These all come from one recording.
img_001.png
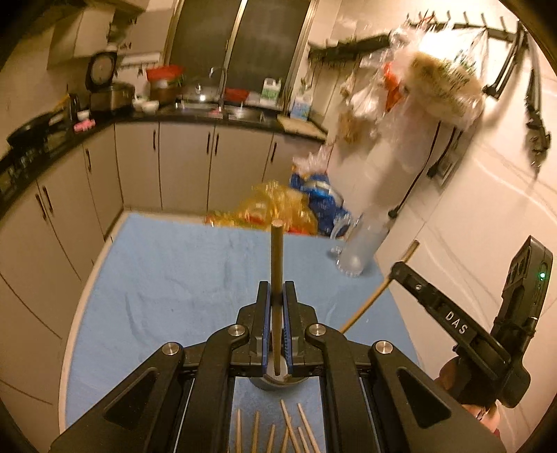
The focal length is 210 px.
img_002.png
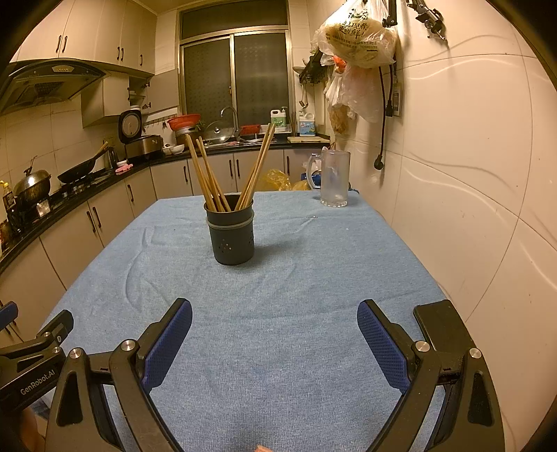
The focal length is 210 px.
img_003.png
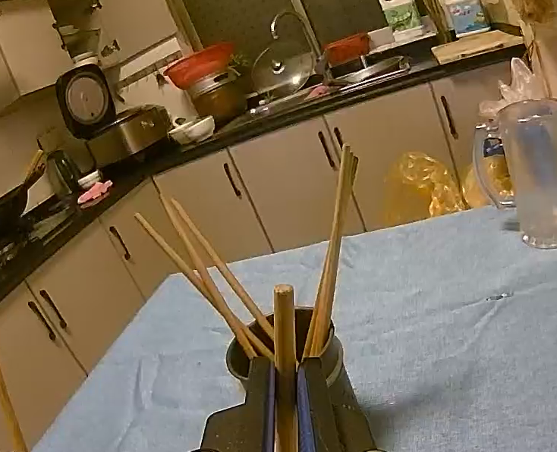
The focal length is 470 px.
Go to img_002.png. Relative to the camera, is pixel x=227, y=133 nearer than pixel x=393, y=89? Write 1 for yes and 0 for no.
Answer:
0
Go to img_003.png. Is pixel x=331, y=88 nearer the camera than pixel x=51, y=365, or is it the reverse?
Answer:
pixel x=51, y=365
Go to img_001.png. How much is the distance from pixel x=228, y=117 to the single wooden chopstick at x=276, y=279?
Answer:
1337 millimetres
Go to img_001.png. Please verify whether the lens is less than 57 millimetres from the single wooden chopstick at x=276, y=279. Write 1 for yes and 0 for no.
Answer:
0
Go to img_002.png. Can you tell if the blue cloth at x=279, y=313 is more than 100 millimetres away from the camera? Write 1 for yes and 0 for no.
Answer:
1
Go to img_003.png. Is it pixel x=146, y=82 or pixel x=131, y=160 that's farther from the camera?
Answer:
pixel x=146, y=82
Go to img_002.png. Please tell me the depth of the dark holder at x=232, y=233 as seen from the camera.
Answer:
327 millimetres
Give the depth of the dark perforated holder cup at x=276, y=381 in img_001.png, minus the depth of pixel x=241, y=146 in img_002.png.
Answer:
-1204 millimetres
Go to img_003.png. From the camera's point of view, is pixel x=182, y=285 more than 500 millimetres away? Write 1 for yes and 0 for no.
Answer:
1
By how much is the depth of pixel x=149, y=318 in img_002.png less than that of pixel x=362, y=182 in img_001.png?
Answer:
635 millimetres
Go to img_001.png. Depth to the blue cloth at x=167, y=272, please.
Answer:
389 millimetres
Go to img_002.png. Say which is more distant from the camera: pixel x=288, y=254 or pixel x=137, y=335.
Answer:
pixel x=288, y=254
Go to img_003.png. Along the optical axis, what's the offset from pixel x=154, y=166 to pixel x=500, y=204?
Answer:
-1222 millimetres
